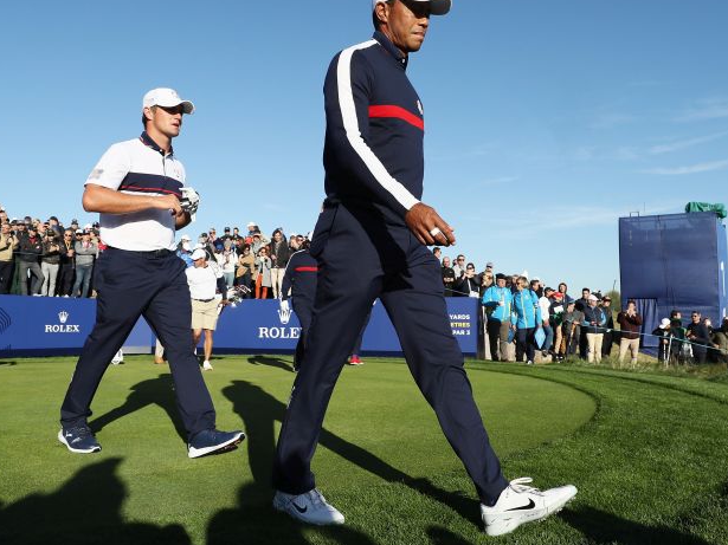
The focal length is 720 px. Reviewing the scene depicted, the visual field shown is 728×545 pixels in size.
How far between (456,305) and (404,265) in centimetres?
1441

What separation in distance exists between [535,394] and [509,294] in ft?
32.6

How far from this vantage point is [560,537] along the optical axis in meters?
2.82

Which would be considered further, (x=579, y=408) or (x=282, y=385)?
(x=282, y=385)

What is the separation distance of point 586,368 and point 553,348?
491 cm

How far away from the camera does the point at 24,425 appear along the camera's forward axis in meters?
5.49

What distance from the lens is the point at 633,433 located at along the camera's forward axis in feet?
17.3

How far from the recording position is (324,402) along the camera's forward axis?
3.46 meters

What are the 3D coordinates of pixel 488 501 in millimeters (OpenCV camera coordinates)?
(517, 947, 3003)

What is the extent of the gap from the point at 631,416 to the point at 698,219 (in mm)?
24381

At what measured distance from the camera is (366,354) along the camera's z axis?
17.5 meters

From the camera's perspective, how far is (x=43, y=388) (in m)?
7.92

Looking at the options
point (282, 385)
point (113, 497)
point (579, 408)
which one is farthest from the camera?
point (282, 385)

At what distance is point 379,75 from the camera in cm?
336

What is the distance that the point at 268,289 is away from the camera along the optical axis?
64.9 ft

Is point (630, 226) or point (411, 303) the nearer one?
point (411, 303)

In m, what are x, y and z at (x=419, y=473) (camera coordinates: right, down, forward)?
(0.31, 1.09, 3.97)

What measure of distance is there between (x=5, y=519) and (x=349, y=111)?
227cm

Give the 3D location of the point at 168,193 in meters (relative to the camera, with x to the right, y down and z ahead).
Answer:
(-1.31, -0.54, 4.88)

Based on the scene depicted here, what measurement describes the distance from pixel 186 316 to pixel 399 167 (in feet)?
7.77

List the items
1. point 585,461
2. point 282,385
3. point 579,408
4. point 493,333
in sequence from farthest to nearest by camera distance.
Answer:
1. point 493,333
2. point 282,385
3. point 579,408
4. point 585,461

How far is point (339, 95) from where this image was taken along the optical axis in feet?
10.7

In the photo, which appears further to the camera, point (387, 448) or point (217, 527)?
point (387, 448)
